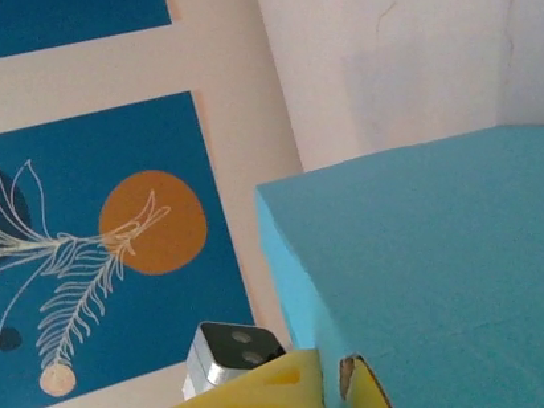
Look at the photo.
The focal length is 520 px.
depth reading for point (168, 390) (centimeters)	84.6
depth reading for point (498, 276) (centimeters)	9.3
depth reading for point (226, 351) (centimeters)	24.9
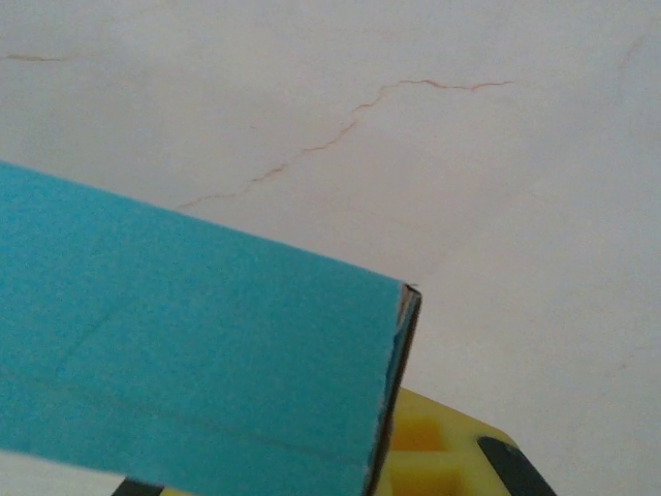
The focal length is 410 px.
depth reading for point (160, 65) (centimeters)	20.5
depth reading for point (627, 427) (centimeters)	17.1
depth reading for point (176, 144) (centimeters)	19.3
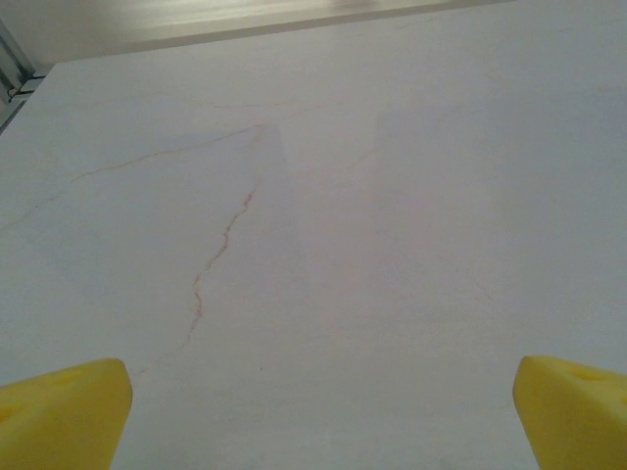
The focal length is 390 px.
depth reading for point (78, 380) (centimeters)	7.9
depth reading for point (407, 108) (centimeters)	26.9
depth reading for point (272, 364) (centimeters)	16.2
